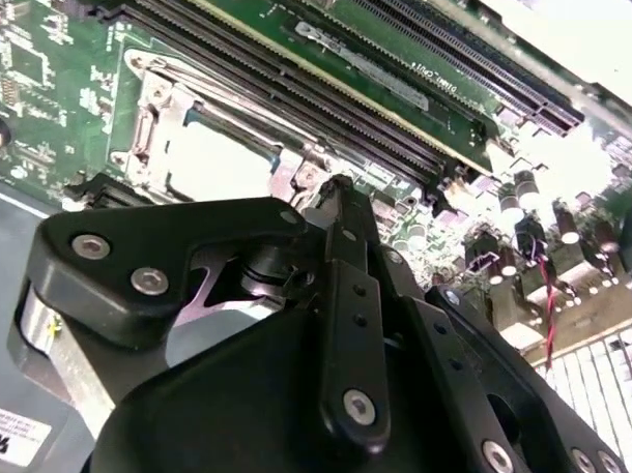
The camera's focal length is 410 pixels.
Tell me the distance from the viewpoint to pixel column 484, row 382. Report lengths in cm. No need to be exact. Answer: Approximately 10 centimeters.
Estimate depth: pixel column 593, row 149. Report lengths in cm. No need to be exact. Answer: Approximately 15 centimeters.
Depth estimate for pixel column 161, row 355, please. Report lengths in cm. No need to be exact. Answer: Approximately 8 centimeters.
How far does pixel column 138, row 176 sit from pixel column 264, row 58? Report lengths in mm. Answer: Approximately 93 millimeters.
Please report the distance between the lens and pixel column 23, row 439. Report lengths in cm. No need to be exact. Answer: Approximately 17 centimeters.
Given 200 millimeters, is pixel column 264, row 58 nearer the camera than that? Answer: Yep.
